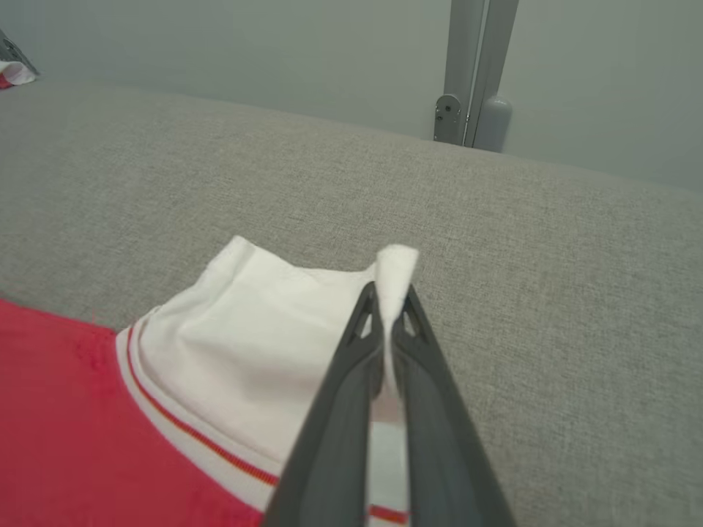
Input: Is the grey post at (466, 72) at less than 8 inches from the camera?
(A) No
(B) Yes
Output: A
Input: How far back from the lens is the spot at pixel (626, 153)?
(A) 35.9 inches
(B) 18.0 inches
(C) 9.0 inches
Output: B
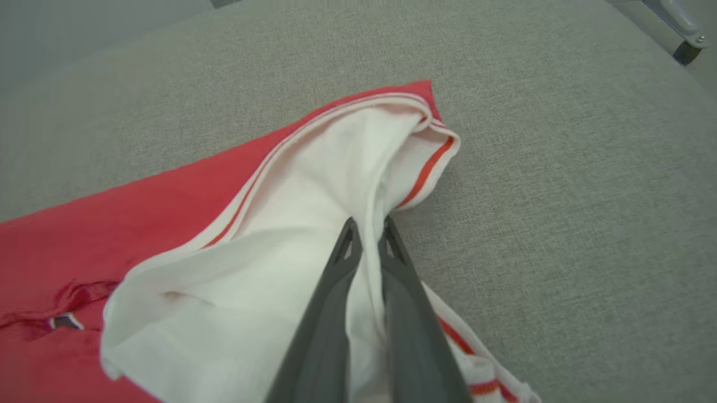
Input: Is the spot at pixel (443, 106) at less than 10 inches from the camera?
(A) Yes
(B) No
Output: A
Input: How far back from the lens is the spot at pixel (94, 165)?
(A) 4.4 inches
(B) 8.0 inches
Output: B
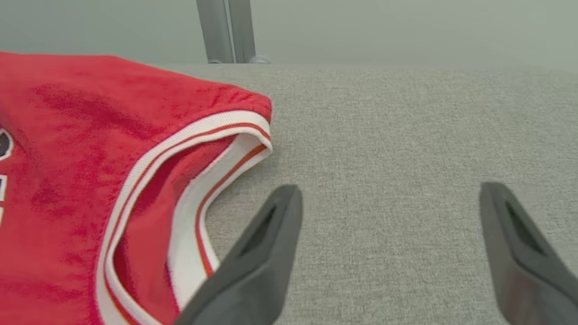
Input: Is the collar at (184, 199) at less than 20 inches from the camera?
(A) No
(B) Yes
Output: B
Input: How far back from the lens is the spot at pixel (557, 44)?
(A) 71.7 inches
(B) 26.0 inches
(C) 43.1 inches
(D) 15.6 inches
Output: B
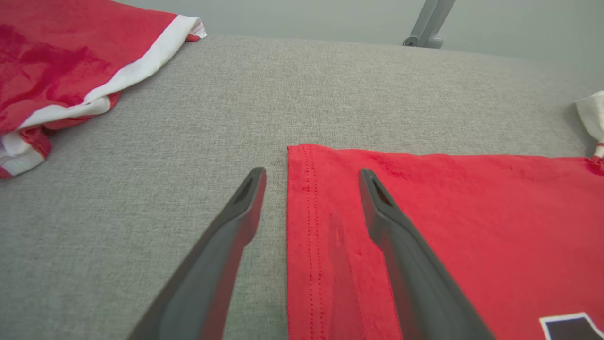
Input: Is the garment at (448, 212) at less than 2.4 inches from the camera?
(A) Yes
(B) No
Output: B
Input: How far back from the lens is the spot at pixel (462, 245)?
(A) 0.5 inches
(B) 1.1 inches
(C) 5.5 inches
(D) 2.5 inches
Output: C
